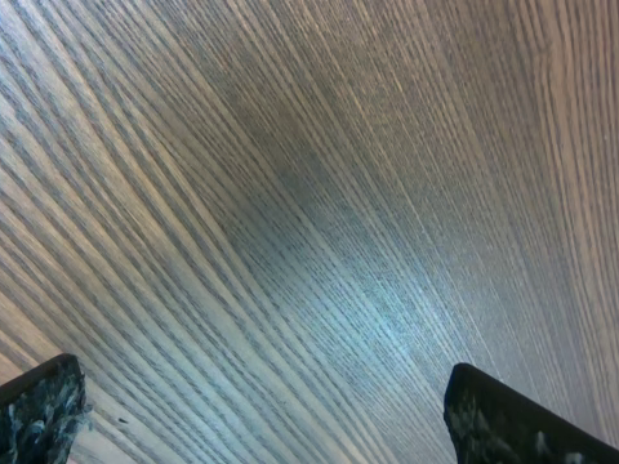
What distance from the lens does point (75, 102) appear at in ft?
0.383

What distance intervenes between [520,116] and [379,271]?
0.254ft

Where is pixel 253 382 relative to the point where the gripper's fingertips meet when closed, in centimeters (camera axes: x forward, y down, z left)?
(9.4, 3.5, 1.6)

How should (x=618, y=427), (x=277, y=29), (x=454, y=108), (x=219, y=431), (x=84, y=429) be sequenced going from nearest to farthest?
(x=277, y=29) → (x=454, y=108) → (x=84, y=429) → (x=219, y=431) → (x=618, y=427)

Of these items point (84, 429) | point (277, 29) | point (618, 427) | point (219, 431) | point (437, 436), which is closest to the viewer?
point (277, 29)

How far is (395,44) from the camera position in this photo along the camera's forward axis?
0.135 meters

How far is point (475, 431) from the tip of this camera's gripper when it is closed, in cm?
4.4

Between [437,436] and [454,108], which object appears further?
[437,436]

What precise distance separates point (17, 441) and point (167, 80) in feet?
0.322

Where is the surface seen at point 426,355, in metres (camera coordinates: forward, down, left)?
(0.209, 0.060, -0.056)

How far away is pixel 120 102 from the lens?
0.120 meters

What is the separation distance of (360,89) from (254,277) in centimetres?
7.8

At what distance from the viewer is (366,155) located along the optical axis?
15.0 cm

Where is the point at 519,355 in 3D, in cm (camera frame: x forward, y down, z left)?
(22.8, 6.5, -10.9)

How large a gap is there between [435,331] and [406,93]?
0.375ft

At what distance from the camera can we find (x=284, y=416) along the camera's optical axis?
206 mm

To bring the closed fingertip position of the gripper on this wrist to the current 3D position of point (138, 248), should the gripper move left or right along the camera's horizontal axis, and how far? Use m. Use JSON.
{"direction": "left", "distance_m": 0.051}

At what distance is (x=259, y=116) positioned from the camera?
134 millimetres

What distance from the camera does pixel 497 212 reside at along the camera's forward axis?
7.01 inches

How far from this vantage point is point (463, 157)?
162 millimetres

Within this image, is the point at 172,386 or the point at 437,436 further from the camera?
the point at 437,436

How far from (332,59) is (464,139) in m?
0.059

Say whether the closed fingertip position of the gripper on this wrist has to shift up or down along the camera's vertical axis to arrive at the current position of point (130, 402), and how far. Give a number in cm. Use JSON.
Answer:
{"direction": "down", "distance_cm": 4.1}

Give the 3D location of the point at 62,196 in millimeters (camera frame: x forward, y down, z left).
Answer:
(128, -12, 80)

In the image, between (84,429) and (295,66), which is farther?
(84,429)

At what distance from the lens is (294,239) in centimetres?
15.9

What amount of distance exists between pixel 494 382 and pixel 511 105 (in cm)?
11.0
